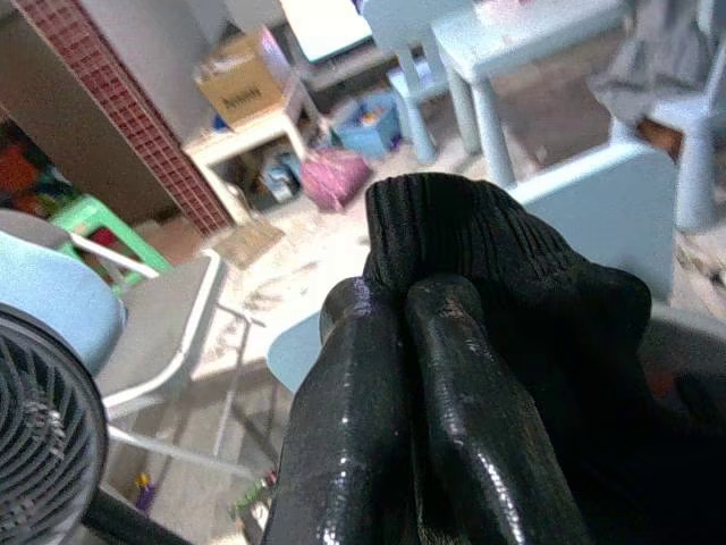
Could you check if point (305,328) is closer to the camera than 0.93 meters?
yes
Could you check if point (545,251) is closer to the camera than 0.2 meters?
yes
Could you check if point (273,429) is closer to the camera than 2 meters?
yes
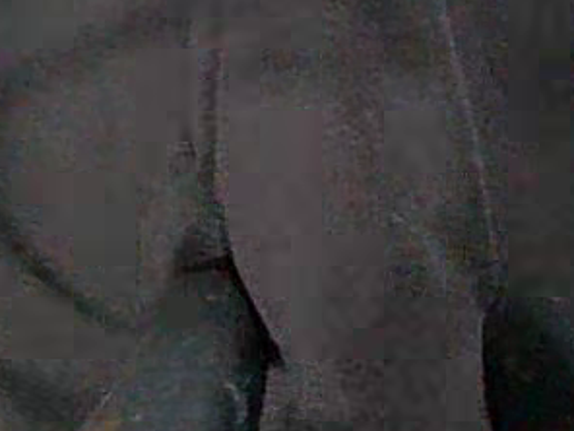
Could you check if point (516,144) is closer to the camera than 0.3 meters?
yes
Could you check if point (287,204) is closer to the camera than 0.18 meters?
yes
Could you check if point (421,305) is closer to the camera than 0.04 meters?
no
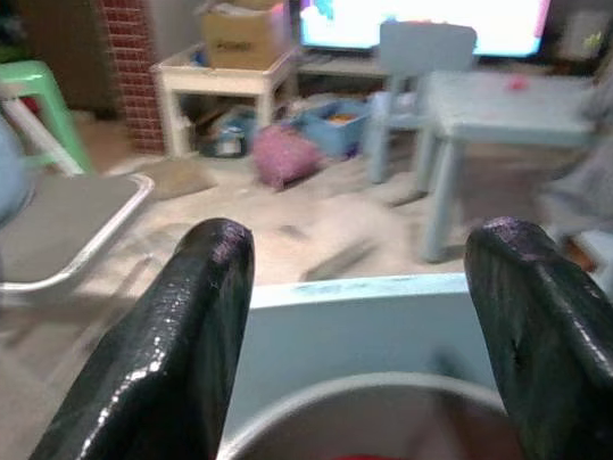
Could you check if point (248,259) is closer to the camera than 0.04 meters?
no
Could you check if point (433,227) is closer to the camera than 3 meters?
yes
Could you check if point (435,295) is closer to the camera than 0.19 meters?
no
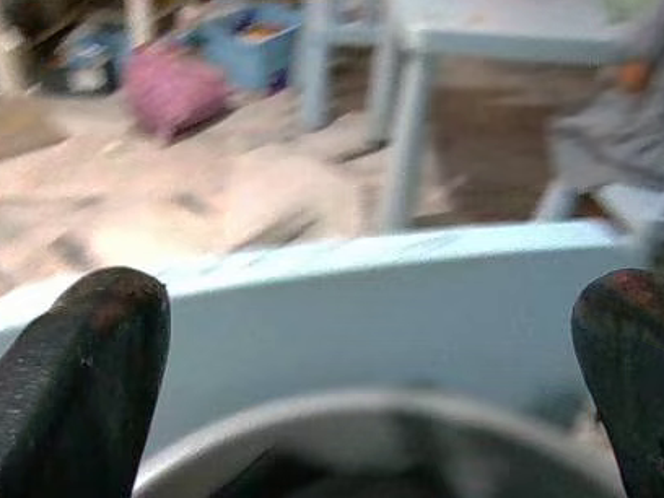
Could you check if point (422,13) is closer to the camera than 1.8 meters?
yes
Could you check if point (318,264) is closer to the camera than 0.2 meters?
no
Could you check if point (357,422) is closer to the camera than 0.2 meters?
no
